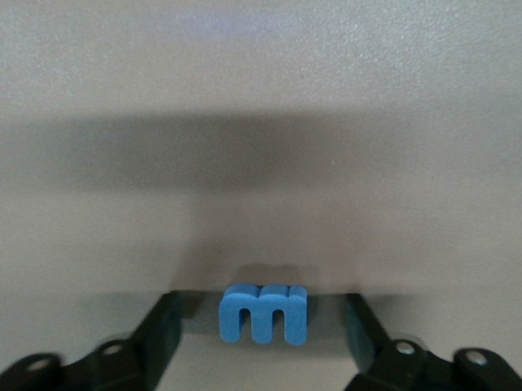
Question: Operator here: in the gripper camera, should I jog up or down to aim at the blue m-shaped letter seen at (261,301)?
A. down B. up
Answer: B

